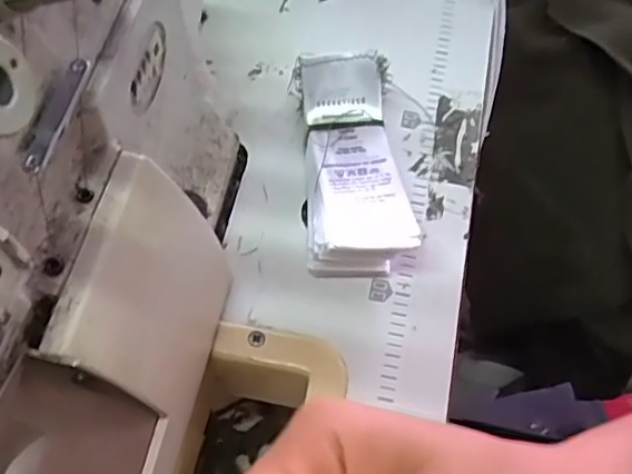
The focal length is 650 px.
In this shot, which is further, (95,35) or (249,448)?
(249,448)

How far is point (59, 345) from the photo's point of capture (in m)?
0.19

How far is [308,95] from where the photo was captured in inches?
12.42

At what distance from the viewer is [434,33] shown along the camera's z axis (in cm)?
41.0

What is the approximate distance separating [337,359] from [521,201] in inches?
16.23

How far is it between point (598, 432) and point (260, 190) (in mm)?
185

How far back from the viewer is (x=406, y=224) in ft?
0.93

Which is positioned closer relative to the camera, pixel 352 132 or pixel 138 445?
pixel 138 445

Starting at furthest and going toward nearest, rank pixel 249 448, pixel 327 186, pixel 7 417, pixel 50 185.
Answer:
1. pixel 249 448
2. pixel 327 186
3. pixel 50 185
4. pixel 7 417

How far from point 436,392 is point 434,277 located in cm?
5.4

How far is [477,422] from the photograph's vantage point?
448 millimetres

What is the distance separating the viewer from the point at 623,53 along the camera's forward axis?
1.868 feet

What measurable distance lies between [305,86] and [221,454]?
204 millimetres

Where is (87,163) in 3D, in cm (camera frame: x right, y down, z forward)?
(-7.4, -2.4, 21.4)

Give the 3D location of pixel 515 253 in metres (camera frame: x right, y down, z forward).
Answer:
(0.194, 0.016, 0.628)

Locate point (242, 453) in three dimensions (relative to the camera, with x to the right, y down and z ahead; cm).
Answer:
(-4.2, 12.2, 36.4)

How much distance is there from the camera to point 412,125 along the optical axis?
13.63 inches

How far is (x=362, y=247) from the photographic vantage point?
27.1cm

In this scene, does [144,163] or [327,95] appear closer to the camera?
[144,163]

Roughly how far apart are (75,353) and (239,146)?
171 millimetres

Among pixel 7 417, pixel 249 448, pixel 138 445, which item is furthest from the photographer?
pixel 249 448

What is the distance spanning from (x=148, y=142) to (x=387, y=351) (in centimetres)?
13.4

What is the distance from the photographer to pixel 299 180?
331 mm
